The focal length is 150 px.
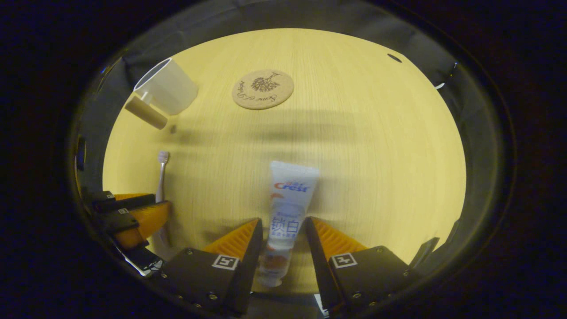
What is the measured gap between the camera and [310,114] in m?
0.167

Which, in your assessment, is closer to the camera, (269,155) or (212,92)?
(269,155)

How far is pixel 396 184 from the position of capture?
0.145 metres

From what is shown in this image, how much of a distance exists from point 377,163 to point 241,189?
0.549ft

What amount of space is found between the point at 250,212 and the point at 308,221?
0.211ft

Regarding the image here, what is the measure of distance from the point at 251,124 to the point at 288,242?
157 millimetres

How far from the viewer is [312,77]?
7.14 inches

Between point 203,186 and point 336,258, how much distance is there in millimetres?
160

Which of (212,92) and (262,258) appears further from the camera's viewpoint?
(212,92)

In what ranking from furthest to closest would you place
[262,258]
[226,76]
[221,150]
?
1. [226,76]
2. [221,150]
3. [262,258]

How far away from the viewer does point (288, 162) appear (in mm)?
155

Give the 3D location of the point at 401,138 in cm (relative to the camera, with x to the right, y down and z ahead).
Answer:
(17.4, -4.2, 15.6)

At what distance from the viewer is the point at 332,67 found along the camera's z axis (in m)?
0.187

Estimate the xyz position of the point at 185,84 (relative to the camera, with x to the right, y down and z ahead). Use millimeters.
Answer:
(-150, -136, 145)

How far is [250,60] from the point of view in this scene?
0.195 m

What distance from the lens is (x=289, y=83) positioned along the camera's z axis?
17.7 cm

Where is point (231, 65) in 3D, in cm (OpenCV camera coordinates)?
(-9.9, -21.2, 19.4)

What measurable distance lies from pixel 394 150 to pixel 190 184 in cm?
27.7

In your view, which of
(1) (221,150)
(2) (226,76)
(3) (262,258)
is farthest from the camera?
(2) (226,76)

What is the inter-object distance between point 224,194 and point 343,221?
0.142m

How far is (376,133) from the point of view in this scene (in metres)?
0.159

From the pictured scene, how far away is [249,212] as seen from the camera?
5.74 inches

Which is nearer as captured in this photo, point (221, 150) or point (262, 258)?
point (262, 258)
